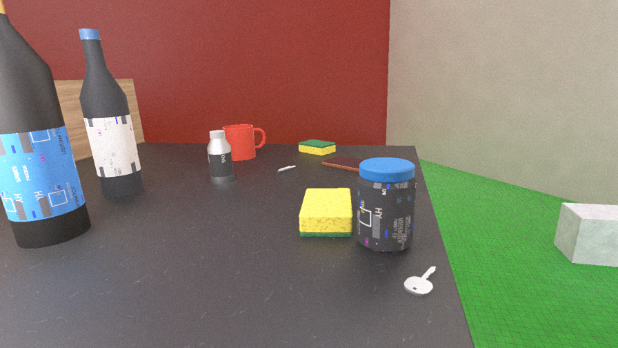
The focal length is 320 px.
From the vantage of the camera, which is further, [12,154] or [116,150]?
[116,150]

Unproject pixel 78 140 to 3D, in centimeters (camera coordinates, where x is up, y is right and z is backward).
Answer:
(9.7, -66.7, -93.1)

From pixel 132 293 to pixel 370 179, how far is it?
0.282 m

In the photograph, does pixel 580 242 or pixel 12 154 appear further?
pixel 580 242

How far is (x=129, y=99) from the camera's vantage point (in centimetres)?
110.7

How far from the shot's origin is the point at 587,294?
155.1cm

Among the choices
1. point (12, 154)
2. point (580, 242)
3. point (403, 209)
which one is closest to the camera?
point (403, 209)

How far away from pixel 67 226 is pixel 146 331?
0.264 meters

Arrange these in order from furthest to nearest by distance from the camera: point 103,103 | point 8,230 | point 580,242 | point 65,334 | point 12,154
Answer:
point 580,242 → point 103,103 → point 8,230 → point 12,154 → point 65,334

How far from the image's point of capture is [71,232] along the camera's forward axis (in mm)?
455

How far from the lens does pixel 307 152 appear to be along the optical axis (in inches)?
35.51

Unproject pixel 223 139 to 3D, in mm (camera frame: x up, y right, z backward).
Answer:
(70, -176, -659)

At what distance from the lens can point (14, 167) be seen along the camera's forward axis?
40.3 cm

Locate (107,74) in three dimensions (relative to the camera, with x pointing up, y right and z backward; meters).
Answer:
(0.180, -0.367, -0.586)

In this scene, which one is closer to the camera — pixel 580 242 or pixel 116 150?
pixel 116 150

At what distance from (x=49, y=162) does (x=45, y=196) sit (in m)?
0.045

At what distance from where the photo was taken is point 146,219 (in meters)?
0.511

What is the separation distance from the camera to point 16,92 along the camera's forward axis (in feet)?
1.272

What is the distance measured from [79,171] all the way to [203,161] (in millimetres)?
302

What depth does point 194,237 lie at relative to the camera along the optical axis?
44.9cm

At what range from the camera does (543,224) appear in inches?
88.56

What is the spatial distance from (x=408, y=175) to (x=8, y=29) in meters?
0.511

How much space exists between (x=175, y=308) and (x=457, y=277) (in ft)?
5.680
